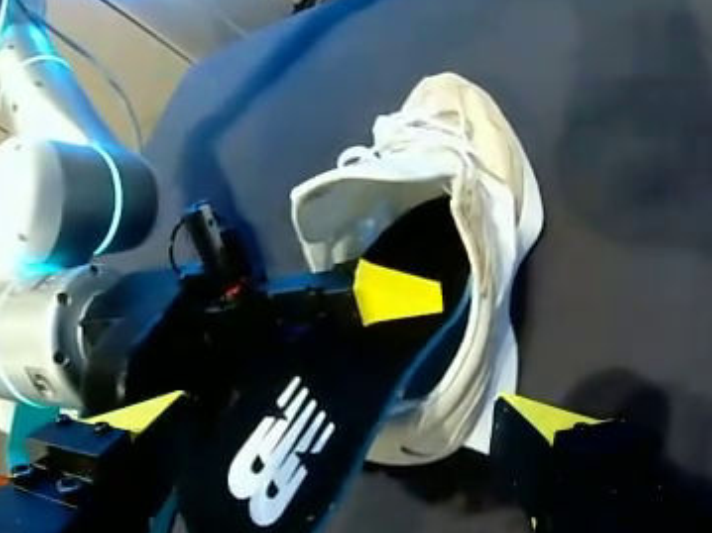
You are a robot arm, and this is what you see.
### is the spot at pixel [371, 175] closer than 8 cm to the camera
No

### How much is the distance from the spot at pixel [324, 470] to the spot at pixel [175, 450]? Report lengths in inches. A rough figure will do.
About 2 in

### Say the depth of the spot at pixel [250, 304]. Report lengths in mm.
About 191 mm

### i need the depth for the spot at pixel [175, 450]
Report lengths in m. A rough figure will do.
About 0.09 m

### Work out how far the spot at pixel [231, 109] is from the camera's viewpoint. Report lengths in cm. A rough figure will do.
About 66 cm

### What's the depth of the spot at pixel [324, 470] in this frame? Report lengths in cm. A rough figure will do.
About 12 cm

